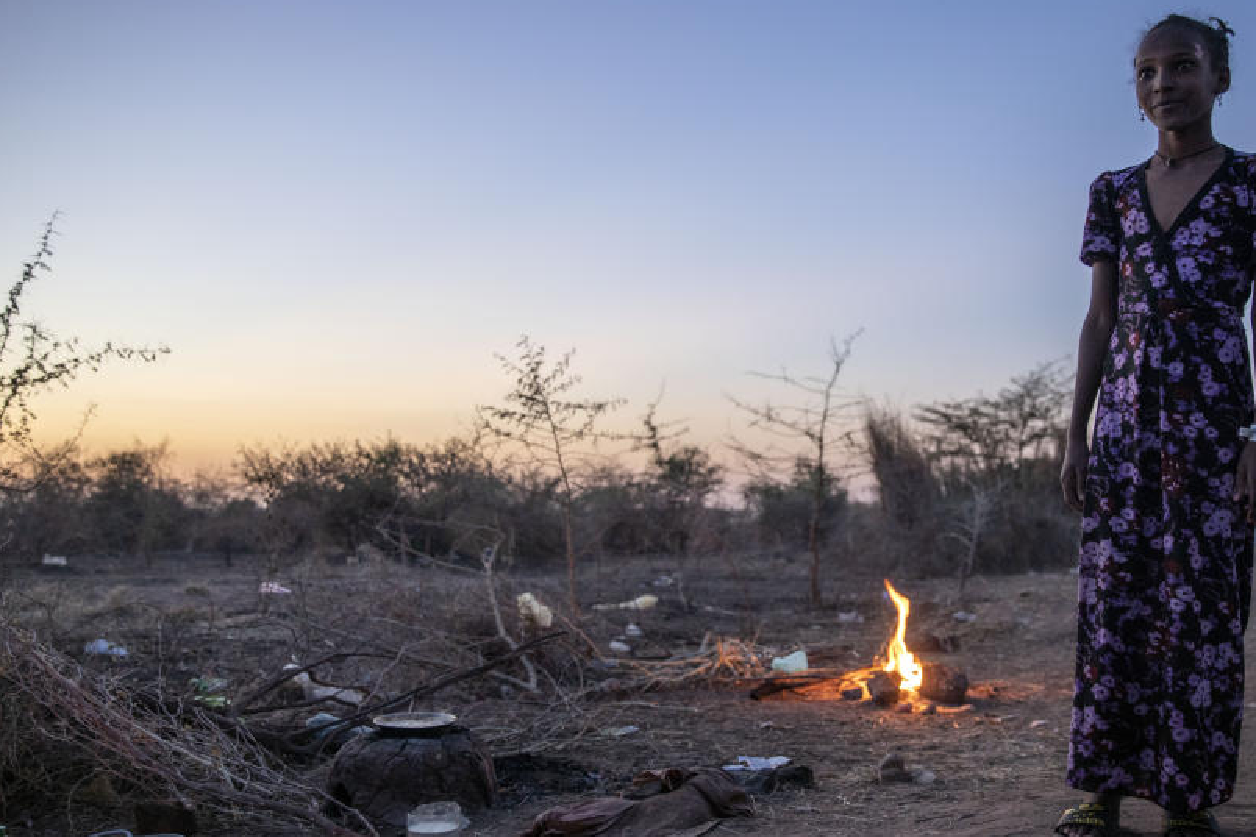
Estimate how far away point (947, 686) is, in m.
5.820
